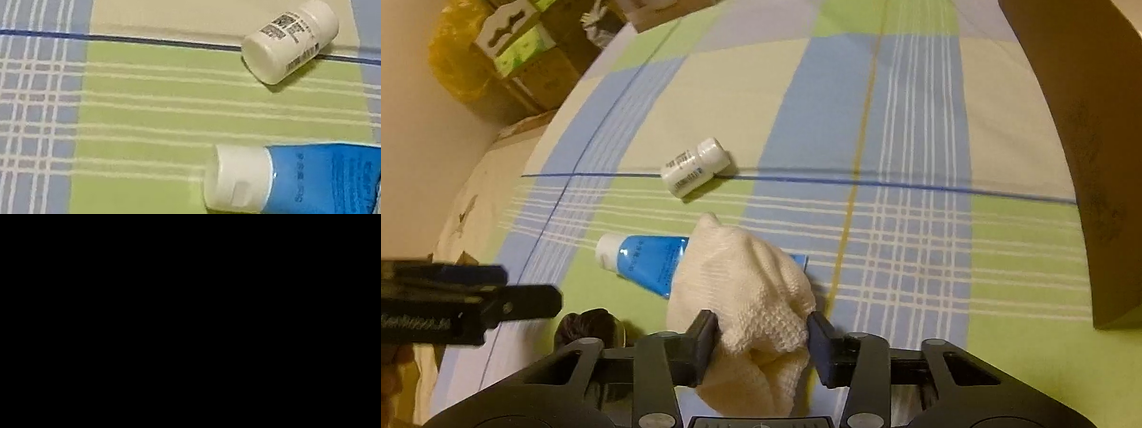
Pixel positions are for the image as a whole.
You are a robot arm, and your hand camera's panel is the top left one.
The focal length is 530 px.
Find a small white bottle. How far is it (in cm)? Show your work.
Position in the image: (291, 39)
Opposite edges: (274, 18), (307, 62)
Size in pixels = sqrt((307 - 274)^2 + (62 - 18)^2) = 55 px
Physical size ≈ 2.7 cm
Depth = focal length * physical size / size in pixels = 530 * 2.7 / 55 = 26.0 cm
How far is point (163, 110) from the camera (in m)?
0.251
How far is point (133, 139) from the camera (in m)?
0.243
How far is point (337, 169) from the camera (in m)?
0.226
